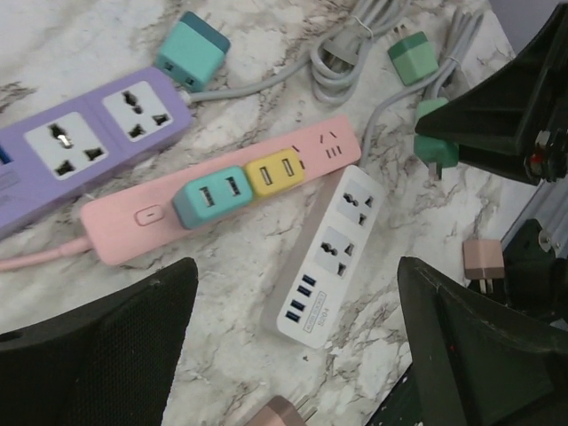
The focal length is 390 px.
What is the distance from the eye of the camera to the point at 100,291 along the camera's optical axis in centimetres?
27.3

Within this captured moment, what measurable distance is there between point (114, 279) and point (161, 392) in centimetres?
18.0

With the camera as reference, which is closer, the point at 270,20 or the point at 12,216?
the point at 12,216

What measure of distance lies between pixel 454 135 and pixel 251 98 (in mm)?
174

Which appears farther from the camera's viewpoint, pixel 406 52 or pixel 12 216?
pixel 406 52

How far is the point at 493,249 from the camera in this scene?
420mm

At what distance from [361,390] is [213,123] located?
0.895 ft

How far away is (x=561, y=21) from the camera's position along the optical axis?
22.9 centimetres

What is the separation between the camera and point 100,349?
8.4cm

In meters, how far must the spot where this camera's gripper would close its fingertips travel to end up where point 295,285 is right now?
0.157

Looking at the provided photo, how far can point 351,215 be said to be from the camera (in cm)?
33.3

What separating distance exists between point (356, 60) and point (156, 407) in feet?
1.083

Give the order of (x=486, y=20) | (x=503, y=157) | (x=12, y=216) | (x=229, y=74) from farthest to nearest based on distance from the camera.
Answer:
(x=486, y=20)
(x=229, y=74)
(x=503, y=157)
(x=12, y=216)

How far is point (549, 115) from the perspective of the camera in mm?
238

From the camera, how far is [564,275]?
1.179 feet

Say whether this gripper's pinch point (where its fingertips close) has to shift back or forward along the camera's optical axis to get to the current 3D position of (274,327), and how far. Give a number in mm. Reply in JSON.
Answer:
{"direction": "forward", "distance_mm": 149}

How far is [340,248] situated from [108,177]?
184mm

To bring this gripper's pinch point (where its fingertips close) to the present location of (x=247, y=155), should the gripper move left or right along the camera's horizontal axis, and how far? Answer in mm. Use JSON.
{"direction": "left", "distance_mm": 33}

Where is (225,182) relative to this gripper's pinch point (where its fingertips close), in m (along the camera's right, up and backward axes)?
(-0.041, 0.039, -0.095)

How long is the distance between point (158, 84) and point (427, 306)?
0.796 ft

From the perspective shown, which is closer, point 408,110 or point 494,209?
point 408,110

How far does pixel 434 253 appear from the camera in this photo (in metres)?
0.412

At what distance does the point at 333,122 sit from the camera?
1.123 feet

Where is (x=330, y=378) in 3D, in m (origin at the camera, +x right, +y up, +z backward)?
(0.042, -0.148, -0.338)

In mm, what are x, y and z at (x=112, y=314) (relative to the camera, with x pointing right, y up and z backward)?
(-39, -23, -91)

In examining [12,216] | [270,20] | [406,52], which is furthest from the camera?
[406,52]

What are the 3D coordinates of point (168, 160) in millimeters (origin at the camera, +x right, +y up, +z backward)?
(-88, 41, -304)
